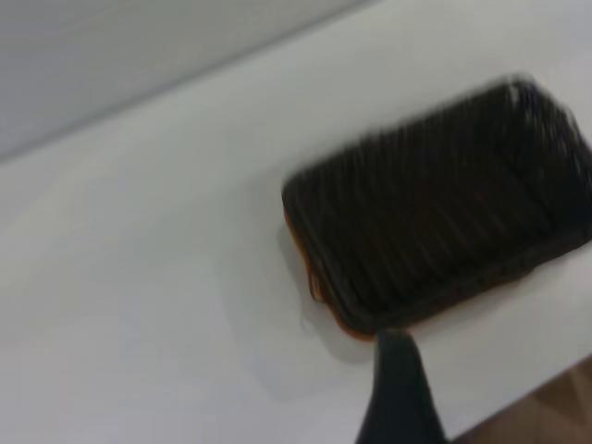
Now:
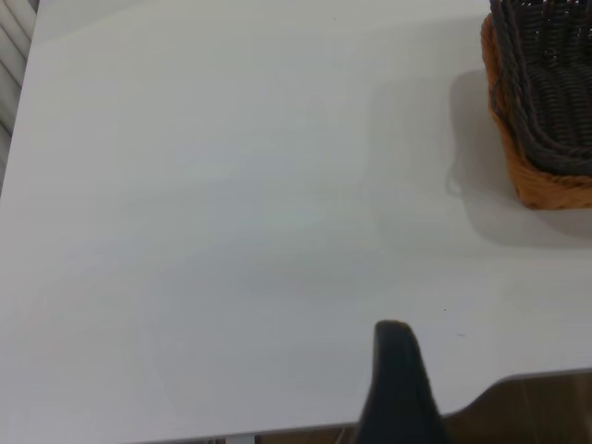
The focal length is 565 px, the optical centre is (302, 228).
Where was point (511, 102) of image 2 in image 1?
[326, 292]
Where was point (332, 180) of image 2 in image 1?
[212, 366]
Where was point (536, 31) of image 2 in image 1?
[324, 197]
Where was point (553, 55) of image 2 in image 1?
[343, 203]
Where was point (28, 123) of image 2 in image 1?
out of view
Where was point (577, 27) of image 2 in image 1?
[353, 182]
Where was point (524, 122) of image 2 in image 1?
[342, 311]
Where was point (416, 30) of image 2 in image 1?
[230, 195]
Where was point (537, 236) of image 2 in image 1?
hidden
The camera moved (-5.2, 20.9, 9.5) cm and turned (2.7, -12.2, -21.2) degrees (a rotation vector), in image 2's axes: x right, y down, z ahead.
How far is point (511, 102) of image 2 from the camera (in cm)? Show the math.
In image 1: (326, 292)
Lens distortion: small
Without the rotation = (326, 292) rotated by (-2.7, 12.2, 21.2) degrees = (416, 348)
Shift in y = 348 - 102 = 246 px
Pixels from centre = 348 - 228 = 120 px
Depth = (focal length * move down - pixels from centre * move ahead) / shift = (565 * 20.9 - 120 * 9.5) / 246 = (11808.5 - 1140) / 246 = 10668.5 / 246 = 43.4 cm
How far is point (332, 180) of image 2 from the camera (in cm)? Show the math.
In image 1: (212, 366)
Lens distortion: small
Without the rotation = (212, 366) rotated by (-2.7, 12.2, 21.2) degrees = (282, 371)
Shift in y = 371 - 180 = 191 px
Pixels from centre = 371 - 228 = 143 px
Depth = (focal length * move down - pixels from centre * move ahead) / shift = (565 * 20.9 - 143 * 9.5) / 191 = (11808.5 - 1358.5) / 191 = 10450 / 191 = 54.7 cm
